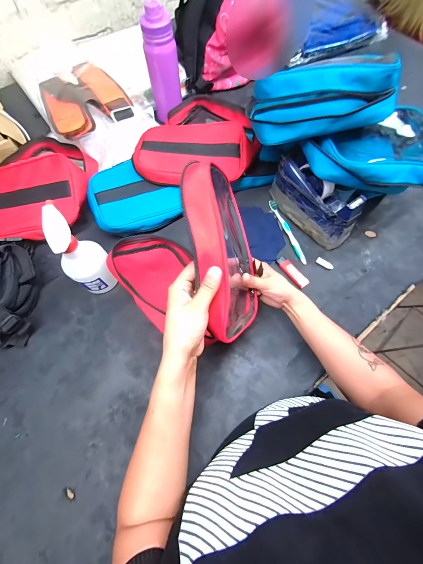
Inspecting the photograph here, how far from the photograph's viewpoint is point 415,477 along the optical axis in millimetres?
170

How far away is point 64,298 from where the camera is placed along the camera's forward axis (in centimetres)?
50.8

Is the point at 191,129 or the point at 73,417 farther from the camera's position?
the point at 191,129

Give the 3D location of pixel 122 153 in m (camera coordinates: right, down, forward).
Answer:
(-0.213, -0.309, 0.581)

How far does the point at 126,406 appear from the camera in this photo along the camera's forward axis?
0.433m

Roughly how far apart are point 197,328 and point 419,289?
1645 millimetres

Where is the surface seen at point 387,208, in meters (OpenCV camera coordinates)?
(0.424, -0.177, 0.582)

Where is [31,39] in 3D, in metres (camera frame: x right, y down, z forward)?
(-0.566, -0.763, 0.760)

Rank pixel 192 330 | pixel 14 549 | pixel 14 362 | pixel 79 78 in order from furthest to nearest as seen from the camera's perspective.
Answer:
pixel 79 78
pixel 14 362
pixel 14 549
pixel 192 330

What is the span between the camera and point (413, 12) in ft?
4.068

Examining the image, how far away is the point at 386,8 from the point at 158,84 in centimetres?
154.0

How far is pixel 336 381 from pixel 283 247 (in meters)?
0.295

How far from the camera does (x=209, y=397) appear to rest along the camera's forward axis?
1.425 feet

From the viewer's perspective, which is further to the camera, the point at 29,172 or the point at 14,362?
the point at 29,172

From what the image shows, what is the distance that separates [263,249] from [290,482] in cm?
41.8

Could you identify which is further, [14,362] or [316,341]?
[14,362]

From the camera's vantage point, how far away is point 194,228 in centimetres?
27.9

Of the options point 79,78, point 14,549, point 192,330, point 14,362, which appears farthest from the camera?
point 79,78

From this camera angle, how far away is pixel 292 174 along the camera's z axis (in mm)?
508

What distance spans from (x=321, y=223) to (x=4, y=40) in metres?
1.077

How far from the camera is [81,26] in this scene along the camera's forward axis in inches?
31.54

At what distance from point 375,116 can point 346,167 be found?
94mm

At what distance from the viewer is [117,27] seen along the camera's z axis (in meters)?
0.858
